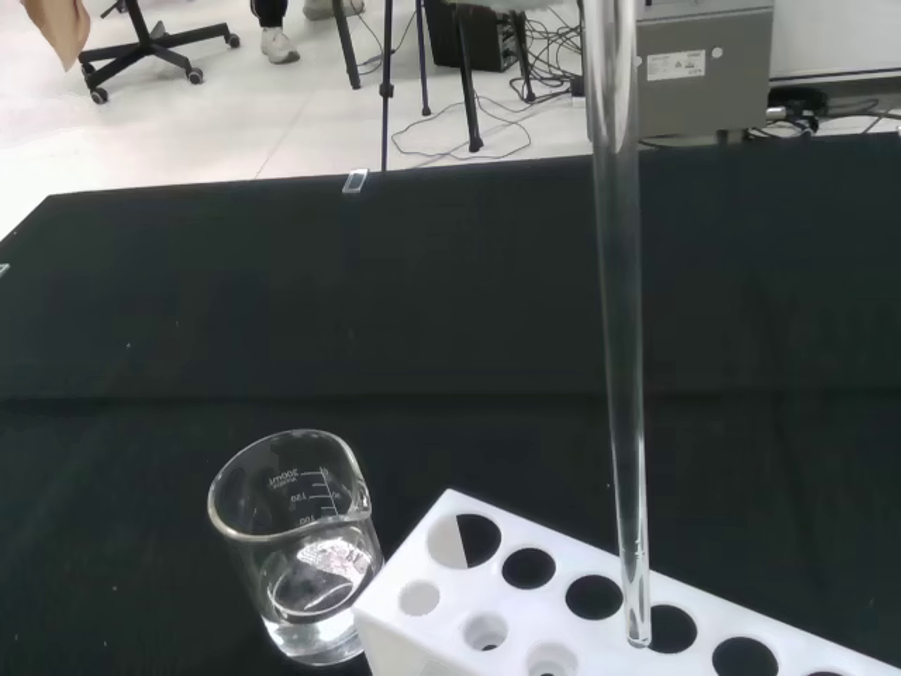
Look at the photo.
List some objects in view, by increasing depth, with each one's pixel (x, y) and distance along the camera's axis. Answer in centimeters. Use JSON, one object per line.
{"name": "white test tube rack", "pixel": [427, 613], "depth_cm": 34.3}
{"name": "glass beaker", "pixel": [293, 509], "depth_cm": 44.2}
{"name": "gray metal box", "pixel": [704, 66], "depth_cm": 219.1}
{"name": "white shoe", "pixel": [278, 47], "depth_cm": 355.6}
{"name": "black office chair base", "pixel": [156, 42], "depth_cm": 373.1}

